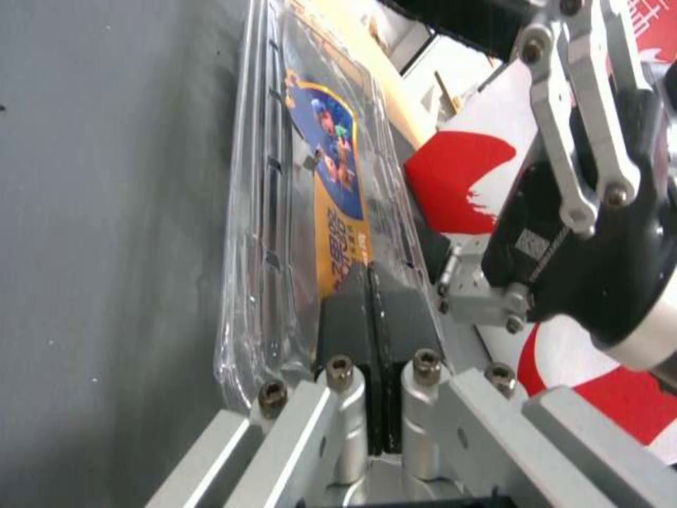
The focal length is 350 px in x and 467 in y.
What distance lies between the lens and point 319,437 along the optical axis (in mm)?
73

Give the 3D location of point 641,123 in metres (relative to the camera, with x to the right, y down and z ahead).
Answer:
(0.095, -0.031, 0.103)

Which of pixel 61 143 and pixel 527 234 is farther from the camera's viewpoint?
pixel 527 234

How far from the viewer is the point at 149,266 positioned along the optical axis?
108 mm

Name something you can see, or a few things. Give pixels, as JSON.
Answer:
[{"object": "lid", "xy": [332, 212]}]

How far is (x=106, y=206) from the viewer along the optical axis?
0.106m

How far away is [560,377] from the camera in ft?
0.983

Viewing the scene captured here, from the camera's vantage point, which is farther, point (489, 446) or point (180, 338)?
point (180, 338)

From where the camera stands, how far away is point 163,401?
95 millimetres

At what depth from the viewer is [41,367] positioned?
78 millimetres

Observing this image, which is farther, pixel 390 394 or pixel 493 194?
pixel 493 194

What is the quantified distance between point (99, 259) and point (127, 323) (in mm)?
16

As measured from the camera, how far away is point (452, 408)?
0.075 metres

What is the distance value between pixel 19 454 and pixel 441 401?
90 mm

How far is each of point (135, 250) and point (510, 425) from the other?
0.356 feet

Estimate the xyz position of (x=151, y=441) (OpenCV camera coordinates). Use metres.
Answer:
(-0.048, 0.036, 0.089)

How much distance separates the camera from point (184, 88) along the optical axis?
15.8 cm

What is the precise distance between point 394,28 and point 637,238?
3447mm
